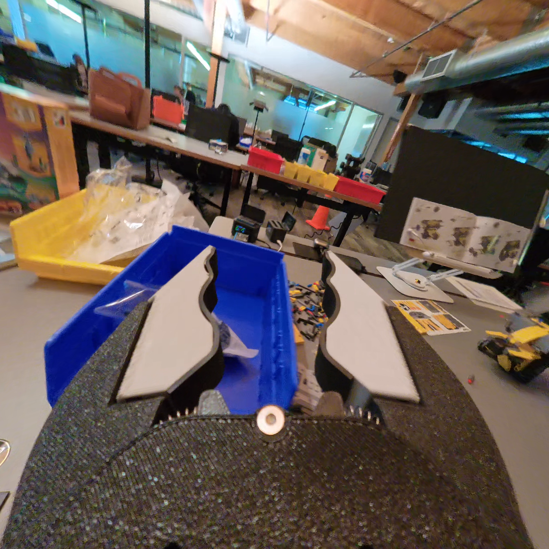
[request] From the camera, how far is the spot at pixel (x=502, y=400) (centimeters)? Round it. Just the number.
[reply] 43
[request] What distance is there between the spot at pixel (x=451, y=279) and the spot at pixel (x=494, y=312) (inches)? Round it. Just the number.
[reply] 8
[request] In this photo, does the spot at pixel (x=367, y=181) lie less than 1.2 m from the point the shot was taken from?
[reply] no
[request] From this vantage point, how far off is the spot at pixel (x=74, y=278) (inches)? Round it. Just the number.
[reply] 16
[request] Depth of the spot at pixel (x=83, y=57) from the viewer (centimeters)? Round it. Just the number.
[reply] 454
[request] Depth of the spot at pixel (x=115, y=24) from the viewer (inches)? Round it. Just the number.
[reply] 184
